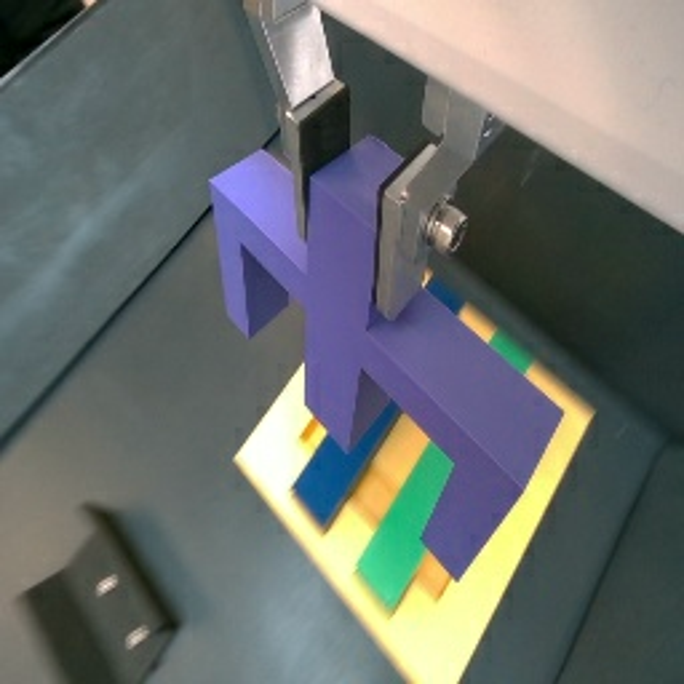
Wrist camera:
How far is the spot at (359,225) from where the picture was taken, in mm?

130 mm.

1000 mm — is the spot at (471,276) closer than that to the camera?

Yep.

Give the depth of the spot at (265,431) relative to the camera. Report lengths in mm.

393 mm.

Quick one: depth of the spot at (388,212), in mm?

114 mm.

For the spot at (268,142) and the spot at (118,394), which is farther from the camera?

The spot at (268,142).

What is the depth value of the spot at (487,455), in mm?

132 mm.

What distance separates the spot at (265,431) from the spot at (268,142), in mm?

332 mm.

